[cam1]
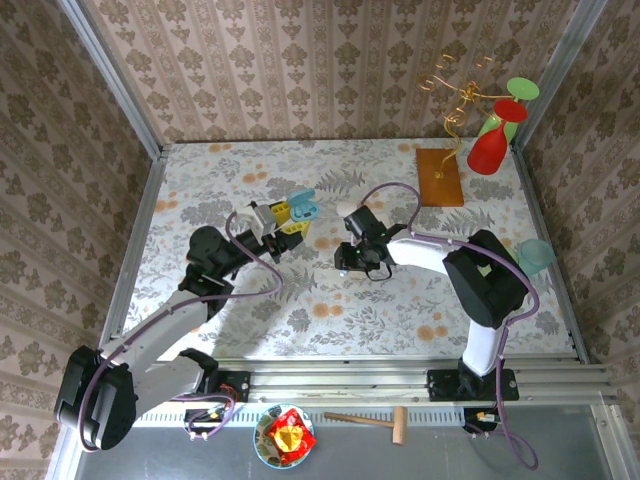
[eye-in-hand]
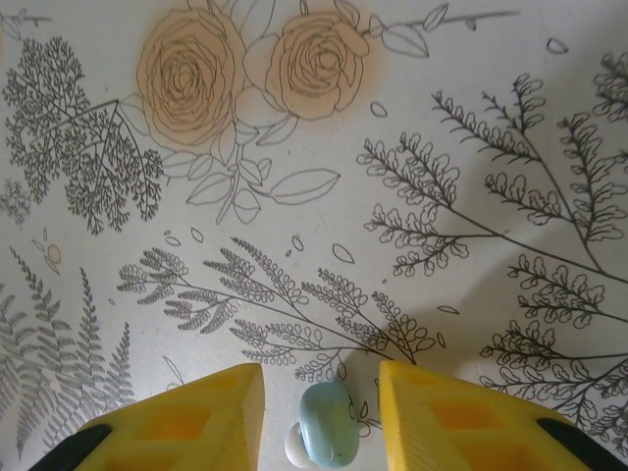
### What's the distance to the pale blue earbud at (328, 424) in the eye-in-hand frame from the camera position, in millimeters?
around 98 millimeters

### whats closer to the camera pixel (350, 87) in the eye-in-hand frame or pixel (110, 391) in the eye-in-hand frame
pixel (350, 87) in the eye-in-hand frame

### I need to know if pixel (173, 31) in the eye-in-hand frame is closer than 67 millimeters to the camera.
no

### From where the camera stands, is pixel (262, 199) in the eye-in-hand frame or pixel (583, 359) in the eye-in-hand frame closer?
pixel (583, 359) in the eye-in-hand frame

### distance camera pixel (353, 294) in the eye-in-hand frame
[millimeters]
around 101 millimeters

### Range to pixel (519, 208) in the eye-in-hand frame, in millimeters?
around 83 millimeters

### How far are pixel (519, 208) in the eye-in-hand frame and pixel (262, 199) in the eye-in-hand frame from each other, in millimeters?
around 65 millimeters

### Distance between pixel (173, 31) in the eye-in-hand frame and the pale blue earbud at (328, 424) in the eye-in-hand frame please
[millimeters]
around 119 millimeters

